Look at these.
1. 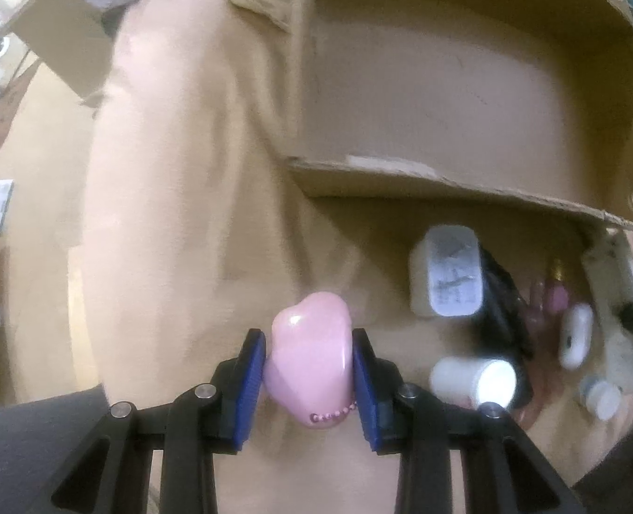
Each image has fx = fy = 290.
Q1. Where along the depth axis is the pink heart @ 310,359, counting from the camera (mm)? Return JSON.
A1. {"estimate_mm": 95}

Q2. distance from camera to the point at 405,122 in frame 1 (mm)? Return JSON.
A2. {"estimate_mm": 162}

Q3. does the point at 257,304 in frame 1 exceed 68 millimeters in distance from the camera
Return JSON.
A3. {"estimate": true}

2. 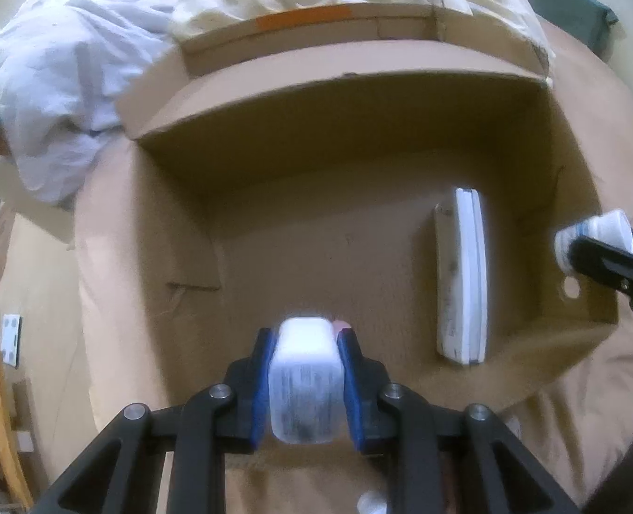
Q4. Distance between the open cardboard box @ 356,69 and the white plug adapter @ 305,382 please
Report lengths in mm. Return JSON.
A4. {"estimate_mm": 150}

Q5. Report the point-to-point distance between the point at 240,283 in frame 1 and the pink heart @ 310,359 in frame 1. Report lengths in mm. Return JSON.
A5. {"estimate_mm": 74}

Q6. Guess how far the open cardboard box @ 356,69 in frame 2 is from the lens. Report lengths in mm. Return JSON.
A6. {"estimate_mm": 129}

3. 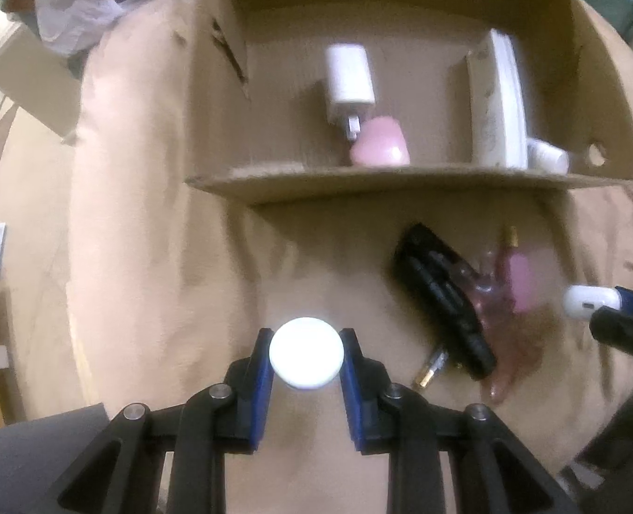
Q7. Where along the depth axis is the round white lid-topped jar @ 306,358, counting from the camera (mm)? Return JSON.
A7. {"estimate_mm": 92}

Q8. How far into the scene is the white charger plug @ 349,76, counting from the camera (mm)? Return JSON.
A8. {"estimate_mm": 142}

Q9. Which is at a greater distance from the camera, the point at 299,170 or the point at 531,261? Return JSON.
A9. {"estimate": "point at 531,261"}

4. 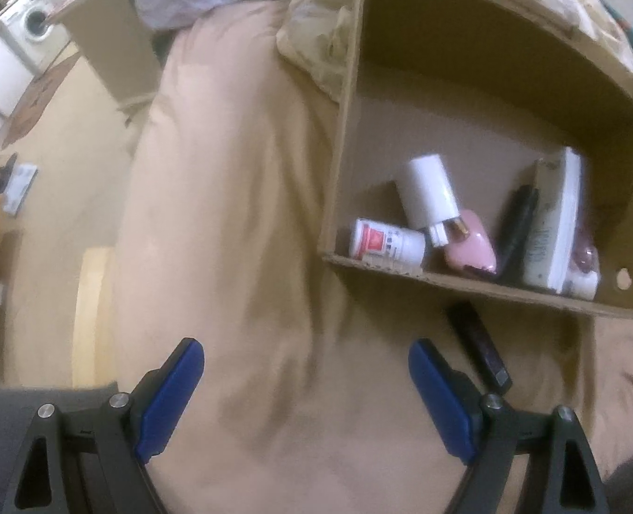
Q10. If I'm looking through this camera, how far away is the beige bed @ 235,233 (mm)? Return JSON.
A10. {"estimate_mm": 199}

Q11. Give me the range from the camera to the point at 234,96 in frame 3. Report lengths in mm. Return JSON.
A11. {"estimate_mm": 152}

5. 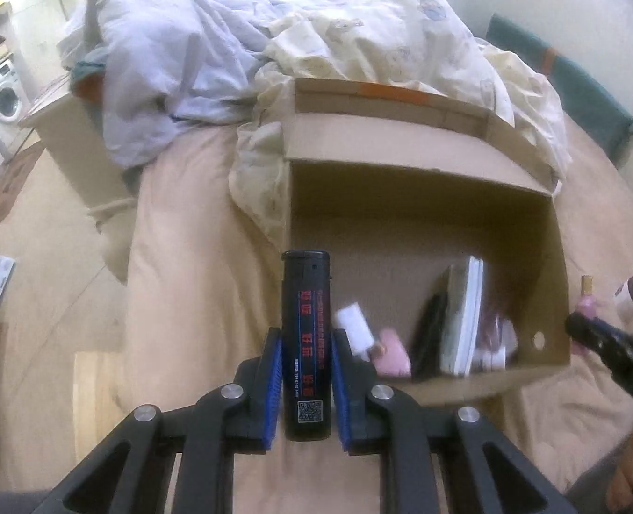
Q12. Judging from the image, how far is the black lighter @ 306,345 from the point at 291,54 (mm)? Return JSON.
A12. {"estimate_mm": 410}

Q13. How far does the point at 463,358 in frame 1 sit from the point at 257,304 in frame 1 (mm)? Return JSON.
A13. {"estimate_mm": 123}

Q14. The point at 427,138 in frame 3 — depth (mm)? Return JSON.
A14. {"estimate_mm": 180}

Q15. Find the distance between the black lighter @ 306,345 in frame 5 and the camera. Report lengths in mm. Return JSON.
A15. {"estimate_mm": 101}

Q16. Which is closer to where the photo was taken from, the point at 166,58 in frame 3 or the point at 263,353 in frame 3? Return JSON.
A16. {"estimate": "point at 263,353 in frame 3"}

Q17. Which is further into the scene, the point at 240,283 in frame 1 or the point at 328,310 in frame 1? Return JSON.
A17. {"estimate": "point at 240,283 in frame 1"}

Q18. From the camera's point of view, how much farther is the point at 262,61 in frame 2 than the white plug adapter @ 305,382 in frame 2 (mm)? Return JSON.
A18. {"estimate_mm": 114}

